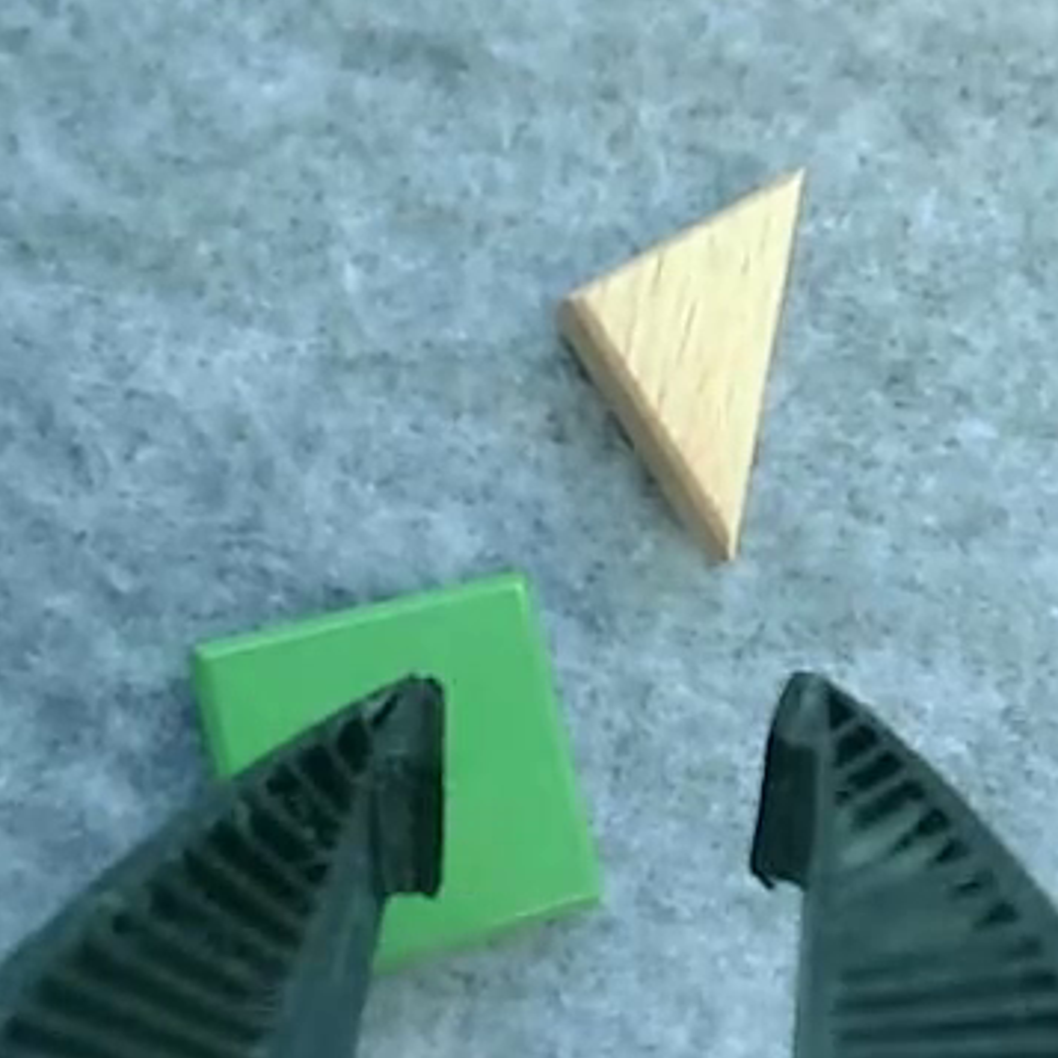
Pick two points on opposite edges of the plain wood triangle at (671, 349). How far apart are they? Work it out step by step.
Physical size ≈ 2.3 cm
Opposite edges: (564, 330), (768, 367)
Apparent size = √((768 - 564)² + (367 - 330)²) = 207 px
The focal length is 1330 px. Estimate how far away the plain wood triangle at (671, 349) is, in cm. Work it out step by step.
Depth = focal length × physical size / apparent size = 1330 × 2.3 / 207 = 14.8 cm
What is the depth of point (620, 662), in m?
0.151
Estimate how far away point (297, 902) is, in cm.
9.8
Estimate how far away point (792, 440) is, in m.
0.161
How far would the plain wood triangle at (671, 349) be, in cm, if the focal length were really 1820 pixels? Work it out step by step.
Depth = focal length × physical size / apparent size = 1820 × 2.3 / 207 = 20.2 cm
